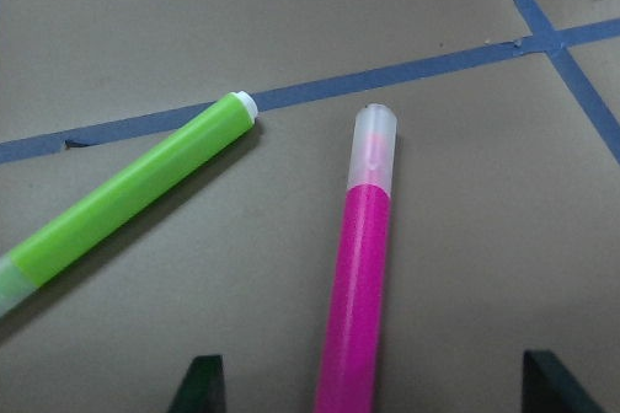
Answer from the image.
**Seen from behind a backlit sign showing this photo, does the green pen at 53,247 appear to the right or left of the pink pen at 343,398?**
Right

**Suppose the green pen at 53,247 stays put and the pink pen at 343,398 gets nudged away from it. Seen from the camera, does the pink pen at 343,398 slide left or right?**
Right

